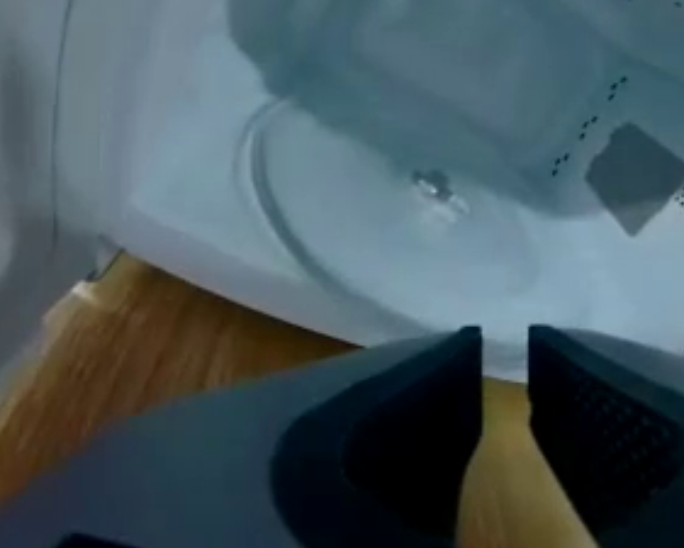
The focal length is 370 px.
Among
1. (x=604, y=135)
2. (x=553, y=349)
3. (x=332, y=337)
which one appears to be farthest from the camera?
(x=604, y=135)

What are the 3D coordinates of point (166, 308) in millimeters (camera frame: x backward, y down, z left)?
(-177, 17, 78)

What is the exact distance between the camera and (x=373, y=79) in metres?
0.32

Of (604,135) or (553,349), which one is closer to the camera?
(553,349)

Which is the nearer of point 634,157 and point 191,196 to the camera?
point 191,196

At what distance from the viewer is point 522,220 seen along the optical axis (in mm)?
284

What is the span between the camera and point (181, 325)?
0.573 feet

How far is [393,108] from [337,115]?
0.09 m

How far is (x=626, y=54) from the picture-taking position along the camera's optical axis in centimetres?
21.9

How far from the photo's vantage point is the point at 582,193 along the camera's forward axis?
0.27 meters

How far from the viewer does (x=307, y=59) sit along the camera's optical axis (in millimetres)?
295

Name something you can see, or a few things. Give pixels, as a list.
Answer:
- turntable plate (371,235)

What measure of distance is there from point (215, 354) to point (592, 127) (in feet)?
1.14

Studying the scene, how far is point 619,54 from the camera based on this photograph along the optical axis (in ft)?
0.74

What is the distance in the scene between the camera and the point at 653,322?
7.17 inches

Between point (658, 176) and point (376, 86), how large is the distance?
26.4 cm

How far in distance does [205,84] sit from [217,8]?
0.04 meters

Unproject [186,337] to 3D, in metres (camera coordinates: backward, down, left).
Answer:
(-0.173, 0.029, 0.067)
